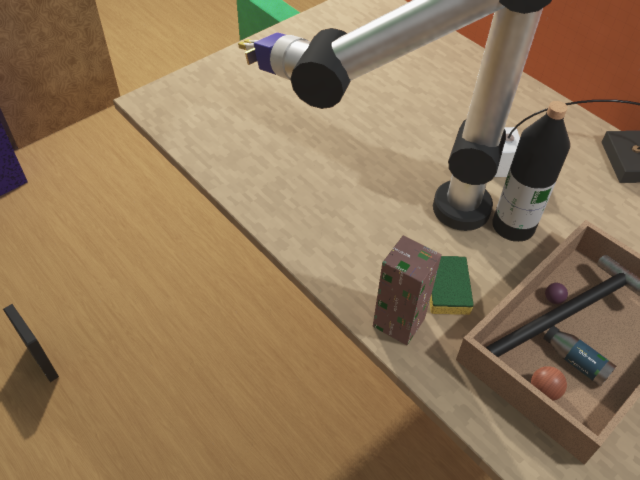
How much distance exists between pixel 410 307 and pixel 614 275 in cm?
40.8

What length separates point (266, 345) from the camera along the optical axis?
2.273 meters

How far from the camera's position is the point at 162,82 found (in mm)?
1657

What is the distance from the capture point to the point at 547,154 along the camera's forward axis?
117.8cm

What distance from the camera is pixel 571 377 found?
3.833 ft

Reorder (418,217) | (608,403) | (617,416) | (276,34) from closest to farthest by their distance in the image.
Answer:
(617,416), (608,403), (276,34), (418,217)

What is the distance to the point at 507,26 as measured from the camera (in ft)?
3.404

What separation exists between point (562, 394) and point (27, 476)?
1.590m

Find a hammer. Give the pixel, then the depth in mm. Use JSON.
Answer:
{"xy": [571, 306], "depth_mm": 1190}

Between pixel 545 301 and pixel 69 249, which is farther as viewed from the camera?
pixel 69 249

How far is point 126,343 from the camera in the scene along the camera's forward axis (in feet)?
7.437

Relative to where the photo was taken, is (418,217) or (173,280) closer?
(418,217)

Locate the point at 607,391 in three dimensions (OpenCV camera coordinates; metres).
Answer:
(0.490, 0.258, 1.153)

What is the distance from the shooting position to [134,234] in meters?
2.564

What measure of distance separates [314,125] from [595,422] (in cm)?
86.3

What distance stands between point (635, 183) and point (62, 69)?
7.300ft

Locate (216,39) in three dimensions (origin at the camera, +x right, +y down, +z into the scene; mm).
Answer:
(-514, -997, 3360)

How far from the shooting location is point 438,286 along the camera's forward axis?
124.9 centimetres
